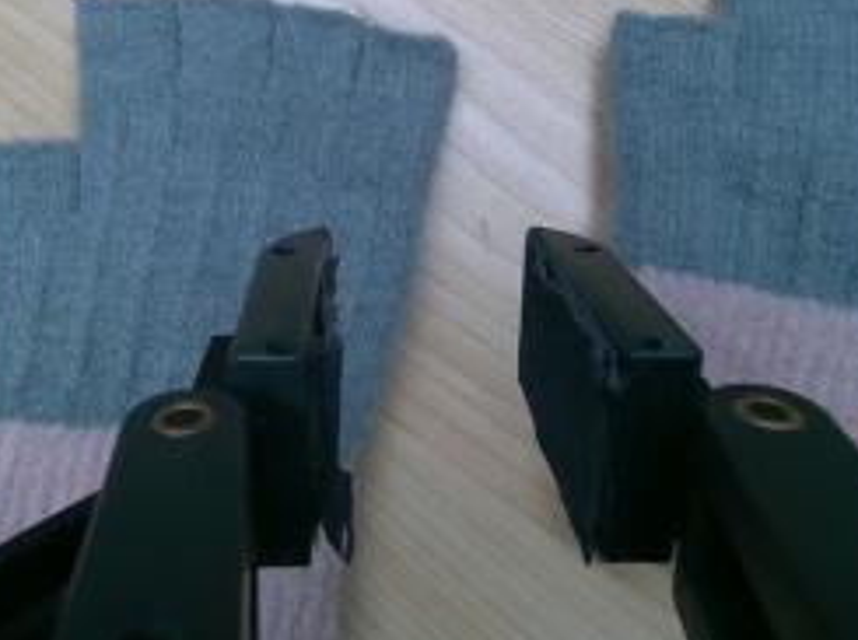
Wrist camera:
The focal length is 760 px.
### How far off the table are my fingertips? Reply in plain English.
The tips are 6.0 cm up.

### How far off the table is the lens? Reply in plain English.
The camera is at 17.1 cm.

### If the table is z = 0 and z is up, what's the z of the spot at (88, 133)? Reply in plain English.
It's 0.0 cm up.

